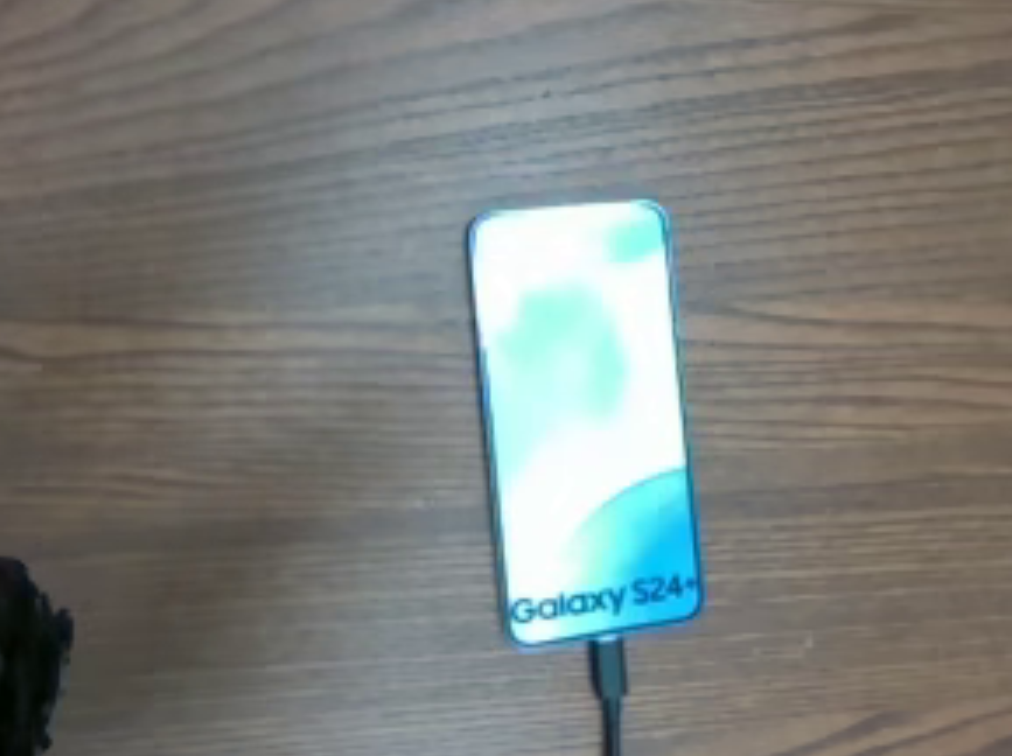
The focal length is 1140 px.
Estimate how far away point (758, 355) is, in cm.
45.0
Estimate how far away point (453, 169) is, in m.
0.424
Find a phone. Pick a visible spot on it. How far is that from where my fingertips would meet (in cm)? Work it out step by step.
Where the fingertips would meet: at (594, 625), depth ≈ 9.5 cm
Phone: at (597, 554), depth ≈ 41.8 cm
Forward = object depth - fingertip depth = 41.8 - 9.5 = 32.3 cm
Right of the fingertips ≈ -0.2 cm
Down from the fingertips ≈ 8.8 cm
Total distance = √(forward² + right² + down²) = √(32.3² + (-0.2)² + 8.8²) = 33.5 cm
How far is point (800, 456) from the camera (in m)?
0.451
